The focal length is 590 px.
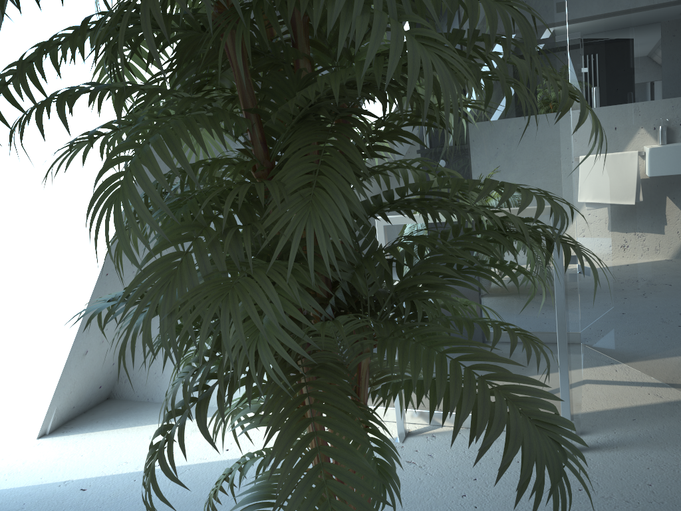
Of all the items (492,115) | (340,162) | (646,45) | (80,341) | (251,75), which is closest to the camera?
(340,162)

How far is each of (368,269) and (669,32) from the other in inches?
75.5

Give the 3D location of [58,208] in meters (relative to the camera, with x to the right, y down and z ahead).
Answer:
(-1.10, -0.18, 2.31)

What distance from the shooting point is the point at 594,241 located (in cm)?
281

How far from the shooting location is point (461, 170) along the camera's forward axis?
211cm

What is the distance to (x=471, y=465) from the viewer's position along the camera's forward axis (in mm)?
2035

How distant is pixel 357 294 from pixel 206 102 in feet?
1.36

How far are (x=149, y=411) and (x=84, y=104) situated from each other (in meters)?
1.45

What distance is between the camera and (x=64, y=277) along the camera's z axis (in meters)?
2.37

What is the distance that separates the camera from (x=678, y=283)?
2.33m

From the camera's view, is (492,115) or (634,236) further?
(634,236)

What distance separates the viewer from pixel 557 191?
2.00 meters

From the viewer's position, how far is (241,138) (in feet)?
7.98

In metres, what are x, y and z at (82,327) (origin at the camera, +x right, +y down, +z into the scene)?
(-1.06, 0.29, 2.42)

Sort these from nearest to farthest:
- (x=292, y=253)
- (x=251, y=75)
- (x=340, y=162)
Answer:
(x=292, y=253) < (x=340, y=162) < (x=251, y=75)

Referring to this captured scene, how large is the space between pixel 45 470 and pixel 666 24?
2.94 meters

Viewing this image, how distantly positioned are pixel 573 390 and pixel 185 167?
2.24 metres

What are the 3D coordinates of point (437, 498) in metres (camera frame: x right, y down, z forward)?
(0.31, 0.77, 1.87)

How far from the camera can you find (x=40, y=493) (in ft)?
7.15

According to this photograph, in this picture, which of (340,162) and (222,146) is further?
(222,146)

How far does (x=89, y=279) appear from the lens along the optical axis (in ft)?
7.62

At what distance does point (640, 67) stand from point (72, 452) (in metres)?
2.81

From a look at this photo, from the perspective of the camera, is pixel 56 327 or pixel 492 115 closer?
pixel 492 115
